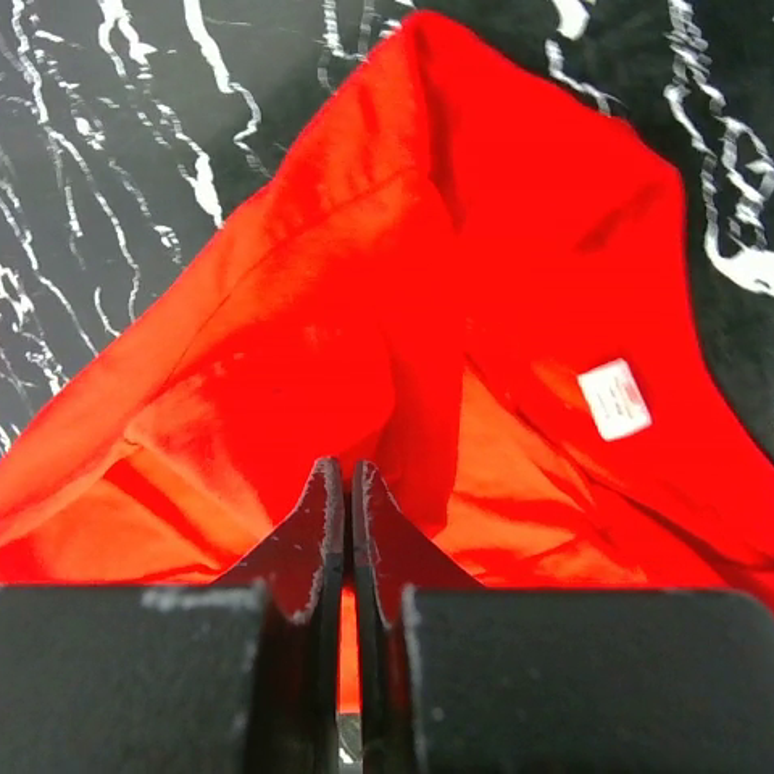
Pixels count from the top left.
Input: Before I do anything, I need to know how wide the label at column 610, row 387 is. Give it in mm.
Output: 19
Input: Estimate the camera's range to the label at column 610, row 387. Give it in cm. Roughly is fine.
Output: 24
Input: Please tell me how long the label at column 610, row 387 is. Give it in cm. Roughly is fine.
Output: 3
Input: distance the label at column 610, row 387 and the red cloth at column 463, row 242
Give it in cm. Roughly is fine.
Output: 8
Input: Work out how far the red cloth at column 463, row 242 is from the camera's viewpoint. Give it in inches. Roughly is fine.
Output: 10
